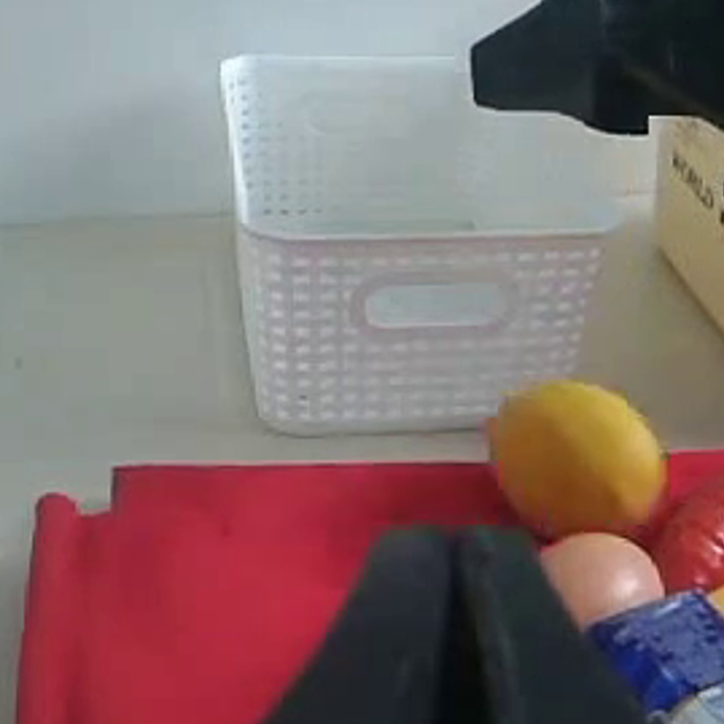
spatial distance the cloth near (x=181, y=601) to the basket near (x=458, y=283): 15.2 centimetres
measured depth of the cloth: 41.1 centimetres
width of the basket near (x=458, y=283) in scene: 13.5 centimetres
